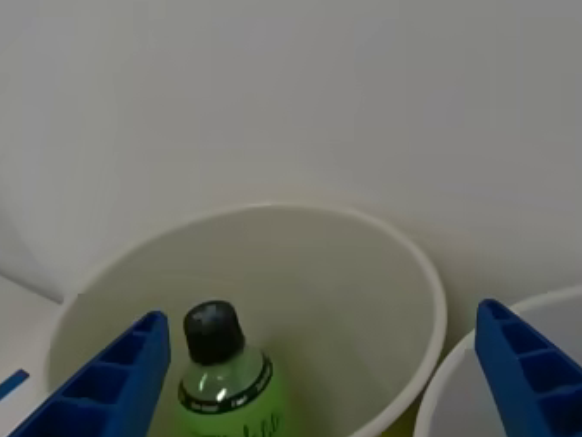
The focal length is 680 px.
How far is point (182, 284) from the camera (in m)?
0.429
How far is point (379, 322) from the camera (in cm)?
40.8
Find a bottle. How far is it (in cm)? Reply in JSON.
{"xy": [232, 406], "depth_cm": 34.7}
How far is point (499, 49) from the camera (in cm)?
32.1
